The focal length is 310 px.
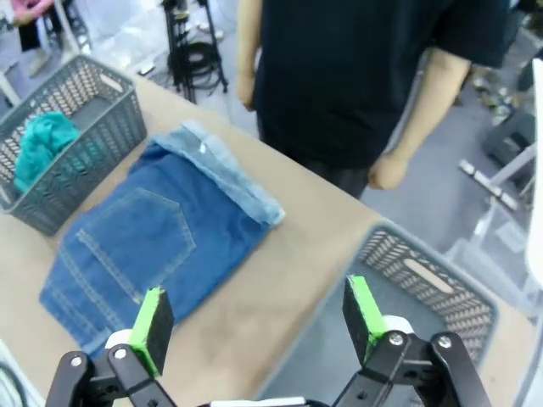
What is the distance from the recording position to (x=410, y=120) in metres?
0.56

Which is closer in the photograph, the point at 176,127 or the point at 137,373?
the point at 137,373

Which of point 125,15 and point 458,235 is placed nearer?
point 458,235

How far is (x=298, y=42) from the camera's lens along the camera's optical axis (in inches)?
18.67

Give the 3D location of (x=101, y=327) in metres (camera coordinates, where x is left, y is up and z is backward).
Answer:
(0.220, -0.151, -0.338)

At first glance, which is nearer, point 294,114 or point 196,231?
point 196,231

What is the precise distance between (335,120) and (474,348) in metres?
0.46

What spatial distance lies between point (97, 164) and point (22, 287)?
267 mm

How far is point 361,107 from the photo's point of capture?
52.1 cm

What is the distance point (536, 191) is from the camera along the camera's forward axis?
1.885 feet

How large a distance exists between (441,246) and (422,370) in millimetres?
1599

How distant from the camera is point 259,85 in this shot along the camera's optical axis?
0.65m

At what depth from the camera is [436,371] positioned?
0.08 metres

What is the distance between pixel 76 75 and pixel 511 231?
6.613 feet

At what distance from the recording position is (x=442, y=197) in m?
1.56

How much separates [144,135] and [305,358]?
18.65 inches

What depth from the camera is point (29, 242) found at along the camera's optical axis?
44.1cm

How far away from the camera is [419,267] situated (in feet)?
1.23

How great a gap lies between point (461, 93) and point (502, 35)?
7.071 feet

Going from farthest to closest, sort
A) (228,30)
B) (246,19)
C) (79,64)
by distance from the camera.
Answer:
1. (228,30)
2. (246,19)
3. (79,64)

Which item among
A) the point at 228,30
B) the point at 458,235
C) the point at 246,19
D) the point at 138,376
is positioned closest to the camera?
the point at 138,376

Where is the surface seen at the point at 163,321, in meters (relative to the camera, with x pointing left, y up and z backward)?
(0.046, -0.047, -0.121)

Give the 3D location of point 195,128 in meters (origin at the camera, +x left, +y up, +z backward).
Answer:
(0.131, 0.143, -0.510)
